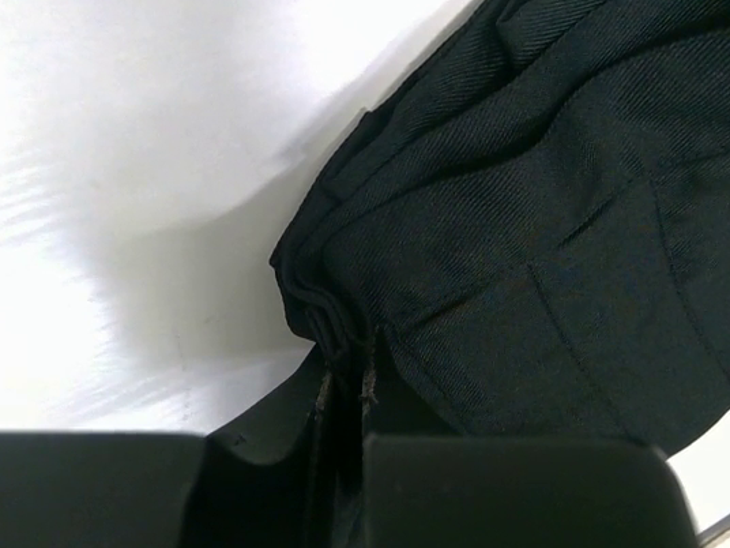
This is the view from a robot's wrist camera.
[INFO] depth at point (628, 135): 5.6 inches
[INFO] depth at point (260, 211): 4.8 inches
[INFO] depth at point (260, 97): 4.4 inches
